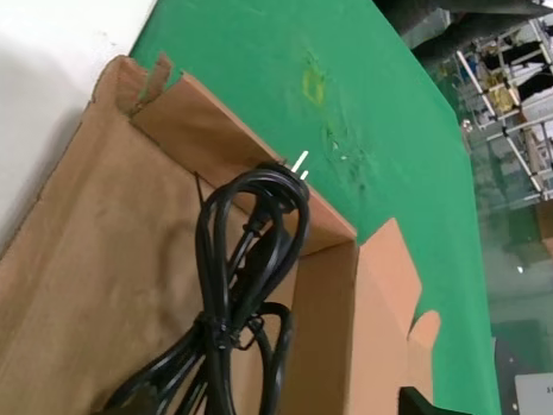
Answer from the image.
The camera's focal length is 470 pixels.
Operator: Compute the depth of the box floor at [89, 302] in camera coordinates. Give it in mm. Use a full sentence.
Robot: The box floor at [89, 302] lies at roughly 225 mm from the camera.
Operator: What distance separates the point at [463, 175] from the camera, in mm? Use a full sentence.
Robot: Along the camera's viewing axis, the point at [463, 175] is 772 mm out.
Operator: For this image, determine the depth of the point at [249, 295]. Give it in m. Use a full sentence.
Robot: From the viewpoint of this photo, the point at [249, 295] is 0.229 m away.
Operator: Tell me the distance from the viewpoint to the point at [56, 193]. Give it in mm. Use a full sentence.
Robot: From the lens, the point at [56, 193] is about 197 mm away.
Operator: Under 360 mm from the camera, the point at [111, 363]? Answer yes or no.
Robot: yes
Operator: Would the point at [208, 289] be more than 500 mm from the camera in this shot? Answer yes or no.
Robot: no
